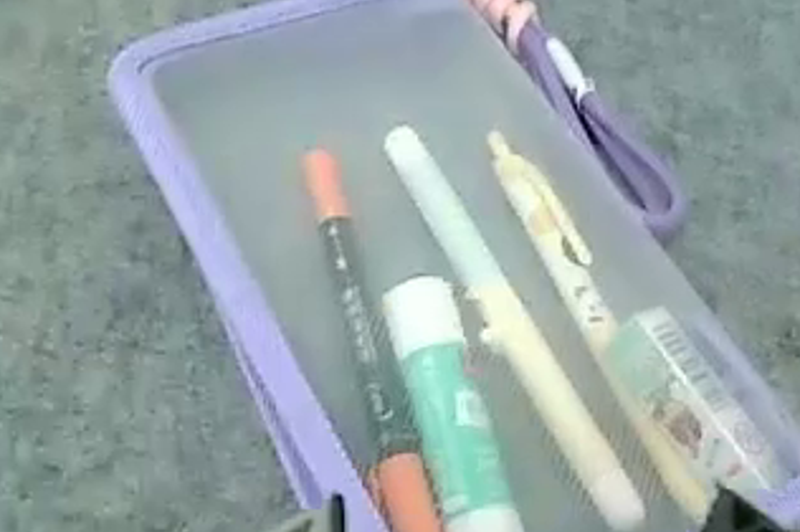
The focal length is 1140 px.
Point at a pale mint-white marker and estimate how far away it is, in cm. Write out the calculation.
Pixel: (484, 530)
Edges: (421, 436), (489, 416)
Apparent size = √((489 − 421)² + (436 − 416)²) = 71 px
Real size ≈ 2.0 cm
Depth = focal length × real size ÷ apparent size = 1140 × 2.0 ÷ 71 = 32.1 cm
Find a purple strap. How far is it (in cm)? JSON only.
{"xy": [641, 176], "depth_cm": 38.2}
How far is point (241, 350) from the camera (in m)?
0.303
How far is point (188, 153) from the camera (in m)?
0.319
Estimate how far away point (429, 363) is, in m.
0.320
